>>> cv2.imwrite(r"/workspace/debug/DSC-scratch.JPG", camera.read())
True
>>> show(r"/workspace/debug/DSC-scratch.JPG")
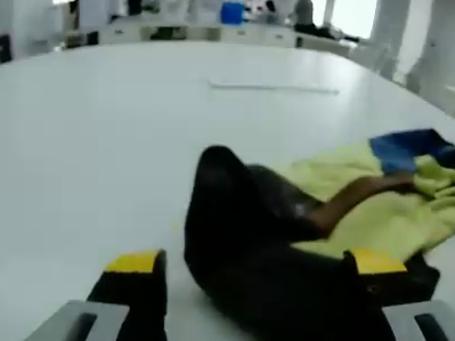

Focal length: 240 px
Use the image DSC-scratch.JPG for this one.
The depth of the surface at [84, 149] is 24.1 centimetres.
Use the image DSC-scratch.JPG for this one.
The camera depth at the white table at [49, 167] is 20.8 centimetres.
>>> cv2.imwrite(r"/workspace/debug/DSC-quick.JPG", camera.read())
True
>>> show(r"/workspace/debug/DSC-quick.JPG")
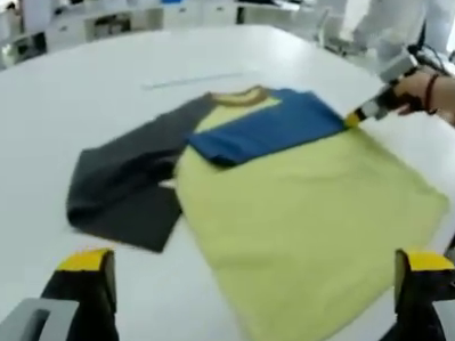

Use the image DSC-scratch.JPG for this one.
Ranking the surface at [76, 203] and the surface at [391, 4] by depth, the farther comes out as the surface at [391, 4].
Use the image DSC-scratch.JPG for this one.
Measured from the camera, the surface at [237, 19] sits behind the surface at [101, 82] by 171.8 centimetres.
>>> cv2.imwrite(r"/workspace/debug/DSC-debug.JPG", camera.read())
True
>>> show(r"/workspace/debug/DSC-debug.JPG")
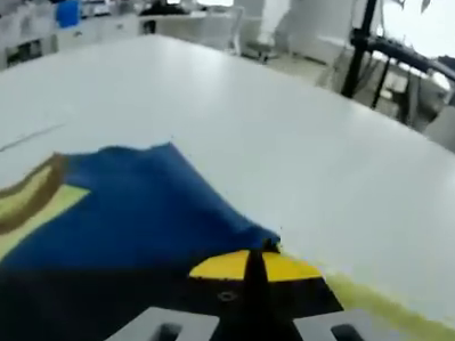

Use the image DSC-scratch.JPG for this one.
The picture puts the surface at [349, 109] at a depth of 40.2 centimetres.
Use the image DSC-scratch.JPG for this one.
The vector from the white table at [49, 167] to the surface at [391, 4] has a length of 522.4 centimetres.
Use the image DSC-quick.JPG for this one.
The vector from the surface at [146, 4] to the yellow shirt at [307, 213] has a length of 251.1 centimetres.
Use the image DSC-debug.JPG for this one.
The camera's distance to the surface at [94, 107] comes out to 30.5 centimetres.
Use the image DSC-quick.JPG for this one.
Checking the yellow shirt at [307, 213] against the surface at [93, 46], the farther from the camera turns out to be the surface at [93, 46].
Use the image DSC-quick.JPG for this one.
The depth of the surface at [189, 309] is 19.4 centimetres.
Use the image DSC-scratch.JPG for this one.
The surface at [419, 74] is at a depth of 259.6 centimetres.
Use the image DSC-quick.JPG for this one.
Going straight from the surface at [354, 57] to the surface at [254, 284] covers 417.8 centimetres.
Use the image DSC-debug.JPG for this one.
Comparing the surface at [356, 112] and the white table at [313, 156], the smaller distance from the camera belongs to the white table at [313, 156].
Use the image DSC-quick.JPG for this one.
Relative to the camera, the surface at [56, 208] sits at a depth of 25.6 centimetres.
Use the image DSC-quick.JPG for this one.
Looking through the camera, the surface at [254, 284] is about 21.5 centimetres away.
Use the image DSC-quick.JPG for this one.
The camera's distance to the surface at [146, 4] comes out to 189.3 centimetres.
